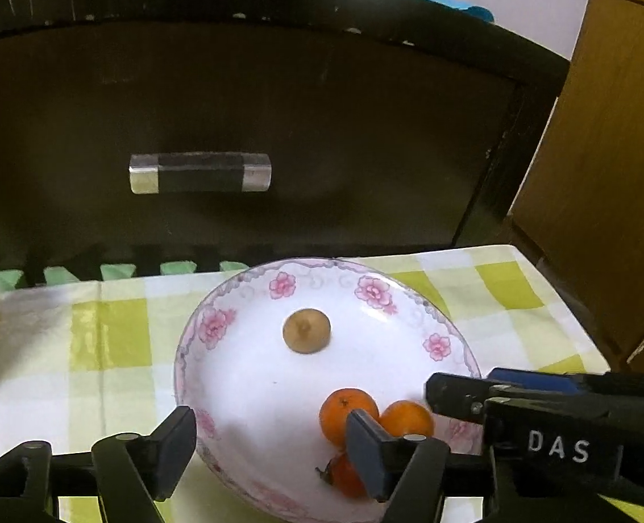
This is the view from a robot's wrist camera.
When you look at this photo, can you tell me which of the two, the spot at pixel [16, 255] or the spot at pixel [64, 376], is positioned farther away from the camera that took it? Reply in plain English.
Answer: When the spot at pixel [16, 255] and the spot at pixel [64, 376] are compared by camera distance, the farther is the spot at pixel [16, 255].
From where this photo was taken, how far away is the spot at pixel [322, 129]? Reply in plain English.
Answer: Looking through the camera, the spot at pixel [322, 129] is about 27.7 cm away.
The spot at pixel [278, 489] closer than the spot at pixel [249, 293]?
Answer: Yes
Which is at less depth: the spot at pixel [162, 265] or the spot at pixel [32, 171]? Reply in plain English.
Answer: Of the spot at pixel [162, 265] and the spot at pixel [32, 171], the one in front from the camera's view is the spot at pixel [32, 171].
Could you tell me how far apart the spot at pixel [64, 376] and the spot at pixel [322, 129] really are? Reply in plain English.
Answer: A string stretched from the spot at pixel [64, 376] to the spot at pixel [322, 129] would measure 22.8 cm.
